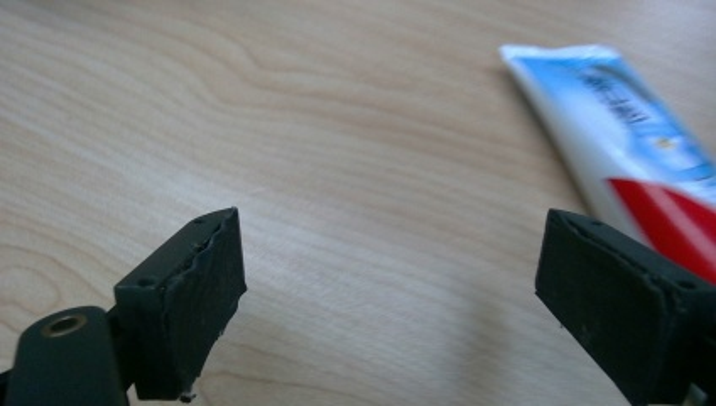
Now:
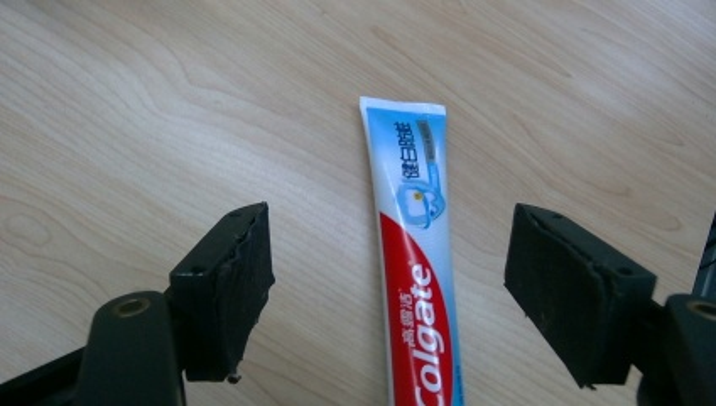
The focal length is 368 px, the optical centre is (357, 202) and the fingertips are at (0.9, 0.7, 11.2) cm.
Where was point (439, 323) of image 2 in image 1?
out of view
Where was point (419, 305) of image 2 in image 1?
out of view
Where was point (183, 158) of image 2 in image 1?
[262, 157]
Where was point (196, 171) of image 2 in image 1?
[284, 172]
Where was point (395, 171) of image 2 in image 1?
[603, 119]
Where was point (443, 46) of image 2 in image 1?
out of view
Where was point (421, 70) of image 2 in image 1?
[556, 20]
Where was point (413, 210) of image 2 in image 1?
[670, 162]
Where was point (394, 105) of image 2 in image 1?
[546, 53]
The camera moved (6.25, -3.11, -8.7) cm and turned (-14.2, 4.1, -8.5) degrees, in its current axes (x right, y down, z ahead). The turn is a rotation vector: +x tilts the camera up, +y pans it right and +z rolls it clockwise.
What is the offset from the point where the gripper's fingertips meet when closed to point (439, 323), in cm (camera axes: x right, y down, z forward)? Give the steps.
In image 1: out of view, so can't triangulate
Estimated depth: about 18.3 cm
Right of the camera = (x - centre x) * depth / focal length = (439 - 357) * 18.3 / 368 = 4.1 cm
Down from the camera = (y - centre y) * depth / focal length = (323 - 202) * 18.3 / 368 = 6.0 cm
Offset = (right, down, depth) - fingertips = (4.1, 6.0, 18.3) - (0.9, 0.7, 11.2) = (3.2, 5.3, 7.1) cm
Between the fingers? no
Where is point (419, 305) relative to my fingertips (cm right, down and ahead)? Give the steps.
In image 1: out of view, so can't triangulate
Estimated depth: about 18.5 cm
Right of the camera = (x - centre x) * depth / focal length = (419 - 357) * 18.5 / 368 = 3.1 cm
Down from the camera = (y - centre y) * depth / focal length = (305 - 202) * 18.5 / 368 = 5.2 cm
Offset = (right, down, depth) - fingertips = (3.1, 5.2, 18.5) - (0.9, 0.7, 11.2) = (2.2, 4.5, 7.3) cm
Between the fingers? no
